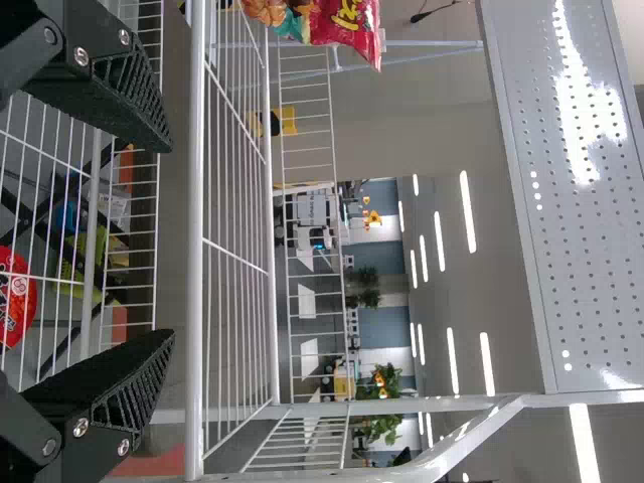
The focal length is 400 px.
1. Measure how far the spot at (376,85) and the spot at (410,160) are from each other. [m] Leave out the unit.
0.58
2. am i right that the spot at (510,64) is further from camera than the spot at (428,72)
no
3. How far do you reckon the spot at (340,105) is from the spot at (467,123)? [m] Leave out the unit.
0.59
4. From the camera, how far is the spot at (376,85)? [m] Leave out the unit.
1.69
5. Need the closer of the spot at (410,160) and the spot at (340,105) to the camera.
spot at (340,105)
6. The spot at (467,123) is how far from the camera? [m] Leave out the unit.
1.80
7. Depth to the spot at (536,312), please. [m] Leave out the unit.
0.51
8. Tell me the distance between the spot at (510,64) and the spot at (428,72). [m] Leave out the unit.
1.19
